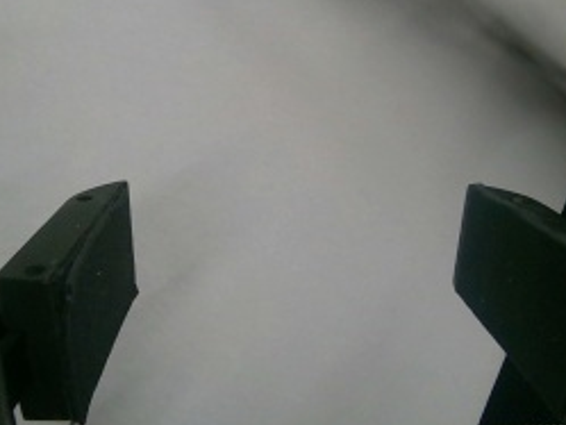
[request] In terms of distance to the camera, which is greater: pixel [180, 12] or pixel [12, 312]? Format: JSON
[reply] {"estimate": "pixel [180, 12]"}
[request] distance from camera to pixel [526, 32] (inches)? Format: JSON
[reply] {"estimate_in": 14}
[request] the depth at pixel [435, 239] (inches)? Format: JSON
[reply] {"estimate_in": 9}
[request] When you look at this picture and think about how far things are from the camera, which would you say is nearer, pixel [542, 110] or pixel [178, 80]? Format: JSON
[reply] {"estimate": "pixel [178, 80]"}
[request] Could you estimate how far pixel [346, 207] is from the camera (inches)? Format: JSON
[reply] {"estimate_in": 8}
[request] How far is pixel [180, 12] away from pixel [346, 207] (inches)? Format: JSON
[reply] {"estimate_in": 4}
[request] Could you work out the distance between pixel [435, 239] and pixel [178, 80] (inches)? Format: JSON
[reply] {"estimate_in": 5}
